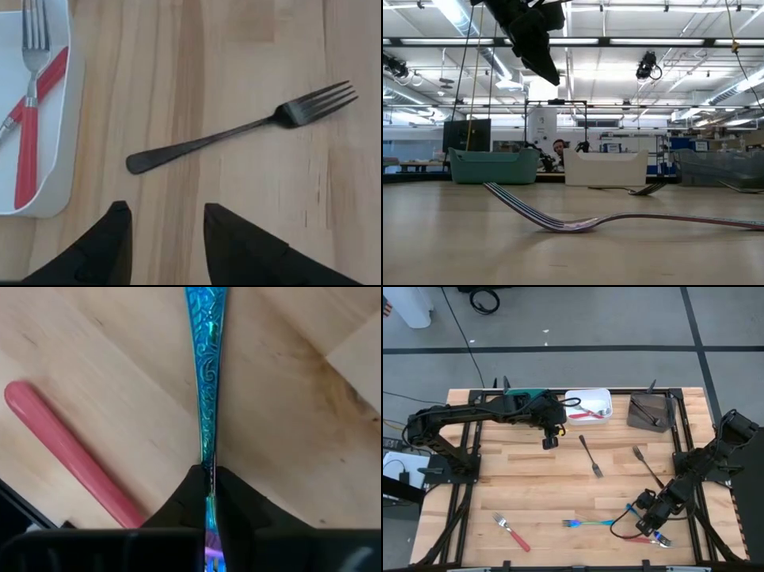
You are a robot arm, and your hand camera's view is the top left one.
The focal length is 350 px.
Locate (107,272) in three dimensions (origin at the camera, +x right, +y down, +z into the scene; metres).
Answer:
(-0.015, 0.024, 0.060)

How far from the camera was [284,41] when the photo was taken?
0.356 m

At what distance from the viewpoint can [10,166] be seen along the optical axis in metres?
0.304

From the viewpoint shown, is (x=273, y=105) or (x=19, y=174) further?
(x=273, y=105)

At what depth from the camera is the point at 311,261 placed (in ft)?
0.237

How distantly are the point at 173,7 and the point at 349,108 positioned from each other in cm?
19.8

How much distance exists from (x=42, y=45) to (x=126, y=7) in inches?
4.33

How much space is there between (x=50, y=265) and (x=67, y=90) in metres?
0.242

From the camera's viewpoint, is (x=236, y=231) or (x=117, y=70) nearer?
(x=236, y=231)

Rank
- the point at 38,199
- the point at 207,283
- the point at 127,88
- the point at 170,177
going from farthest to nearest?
the point at 127,88
the point at 170,177
the point at 207,283
the point at 38,199

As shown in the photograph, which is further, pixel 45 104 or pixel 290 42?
pixel 290 42

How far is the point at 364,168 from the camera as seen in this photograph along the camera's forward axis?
314mm

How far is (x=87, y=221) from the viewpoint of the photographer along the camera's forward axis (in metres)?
0.294

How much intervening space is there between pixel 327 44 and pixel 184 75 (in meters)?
0.140

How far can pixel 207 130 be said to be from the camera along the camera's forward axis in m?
0.324

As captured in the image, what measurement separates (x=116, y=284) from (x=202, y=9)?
0.346 meters

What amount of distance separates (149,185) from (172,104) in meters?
0.080

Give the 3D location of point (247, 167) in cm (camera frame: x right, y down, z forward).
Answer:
(4.8, 2.2, 31.3)

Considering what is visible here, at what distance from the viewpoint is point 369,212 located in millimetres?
302

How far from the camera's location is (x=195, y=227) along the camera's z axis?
29.4 cm

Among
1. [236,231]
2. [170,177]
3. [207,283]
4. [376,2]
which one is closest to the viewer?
[236,231]

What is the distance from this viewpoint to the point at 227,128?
326mm

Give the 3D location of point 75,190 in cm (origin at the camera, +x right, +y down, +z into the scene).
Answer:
(-10.5, 4.3, 30.3)
